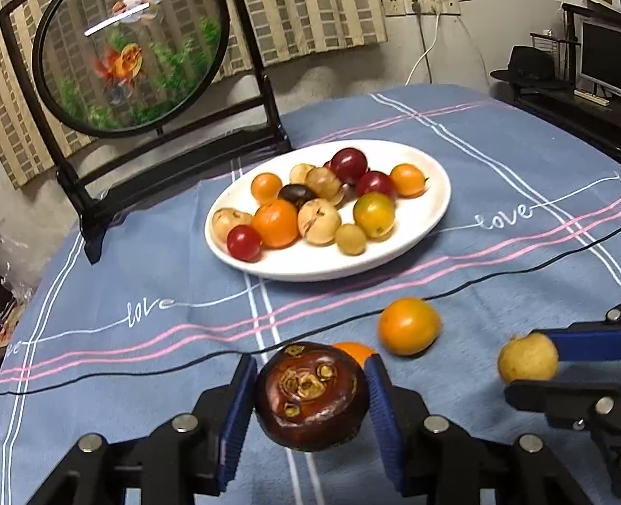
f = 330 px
> what is distance of pixel (437, 70) to the camera
(in centimetres) Return JSON.
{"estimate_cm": 106.2}
> How far does pixel (64, 462) lie from the point of view of this shot in centimetres? Return JSON.
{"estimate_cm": 4.9}
> Which lies at the greater depth: pixel (215, 66) or pixel (250, 452)? Return JSON.
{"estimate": "pixel (215, 66)"}
> Verify: pixel (143, 309) has smaller depth from the camera than pixel (563, 385). Return JSON.
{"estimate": false}
> the depth at pixel (409, 159) in centimetres? Return JSON.
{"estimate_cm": 36.0}
> Say how far pixel (409, 159) is from pixel (64, 462). (in centimetres) Return JSON.
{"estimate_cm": 39.1}
